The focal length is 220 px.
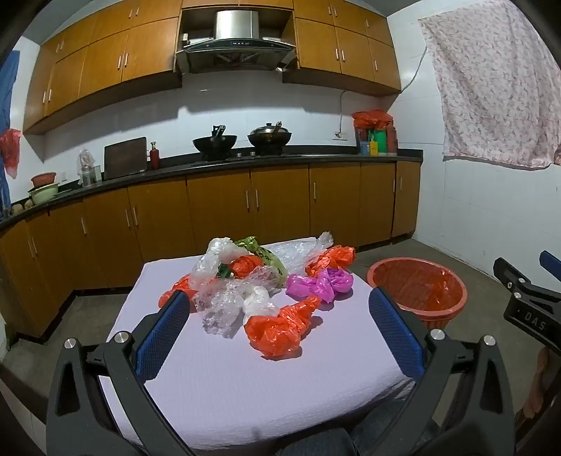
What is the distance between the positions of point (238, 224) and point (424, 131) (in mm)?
1774

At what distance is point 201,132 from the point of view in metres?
1.581

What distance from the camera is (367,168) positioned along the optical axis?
4.795ft

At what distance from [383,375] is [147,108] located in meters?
2.108

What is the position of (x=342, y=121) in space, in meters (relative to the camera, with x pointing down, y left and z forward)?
(-1.061, -0.613, 1.880)

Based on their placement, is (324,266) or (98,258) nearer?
(324,266)

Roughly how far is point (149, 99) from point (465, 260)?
9.729 ft

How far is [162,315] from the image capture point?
0.085 m

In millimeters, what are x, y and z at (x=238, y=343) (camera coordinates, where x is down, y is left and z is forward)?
(193, 71, 325)

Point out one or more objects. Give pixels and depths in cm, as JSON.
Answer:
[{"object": "table", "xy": [224, 392], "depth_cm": 22.8}]

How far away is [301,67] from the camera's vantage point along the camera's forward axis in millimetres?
1299

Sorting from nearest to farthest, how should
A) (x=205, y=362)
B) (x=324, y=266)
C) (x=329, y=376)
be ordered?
(x=329, y=376)
(x=205, y=362)
(x=324, y=266)

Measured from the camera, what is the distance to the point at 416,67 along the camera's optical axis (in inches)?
50.12

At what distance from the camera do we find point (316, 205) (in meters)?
1.435

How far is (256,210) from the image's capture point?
133.1 cm

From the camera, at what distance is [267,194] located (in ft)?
4.326

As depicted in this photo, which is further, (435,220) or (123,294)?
(435,220)

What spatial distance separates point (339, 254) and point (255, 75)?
1797mm
